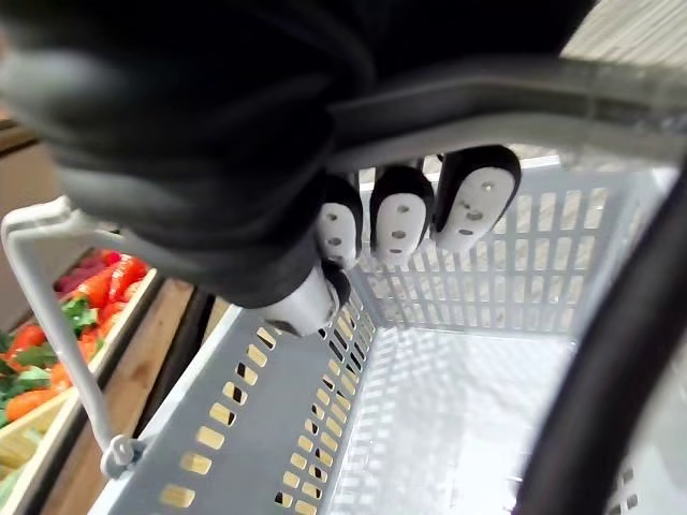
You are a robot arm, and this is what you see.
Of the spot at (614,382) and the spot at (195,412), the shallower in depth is the spot at (614,382).
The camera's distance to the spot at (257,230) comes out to 7 centimetres.
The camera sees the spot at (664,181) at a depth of 17 centimetres.
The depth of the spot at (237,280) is 7 centimetres.
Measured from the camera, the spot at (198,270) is 7 centimetres away.
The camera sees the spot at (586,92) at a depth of 6 centimetres.
